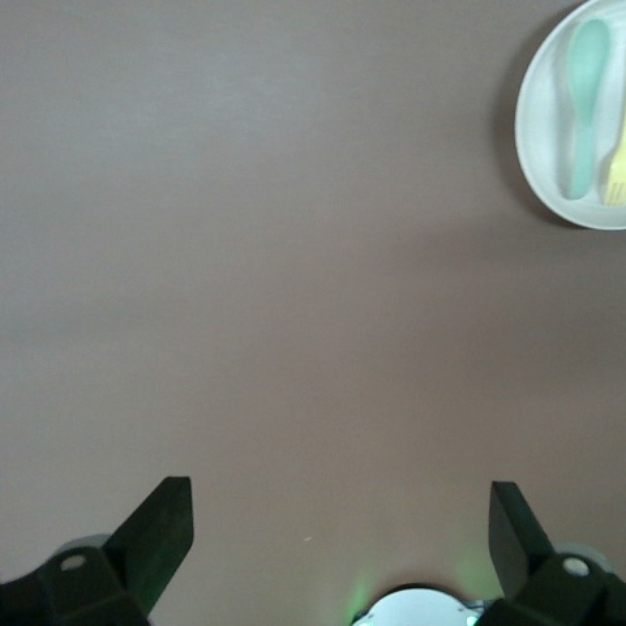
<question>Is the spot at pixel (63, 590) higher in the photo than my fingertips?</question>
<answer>No</answer>
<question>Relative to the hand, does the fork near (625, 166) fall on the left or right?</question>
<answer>Right</answer>
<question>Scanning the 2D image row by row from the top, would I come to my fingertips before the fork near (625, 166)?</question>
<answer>No</answer>
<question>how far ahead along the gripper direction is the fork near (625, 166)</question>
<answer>About 313 mm</answer>
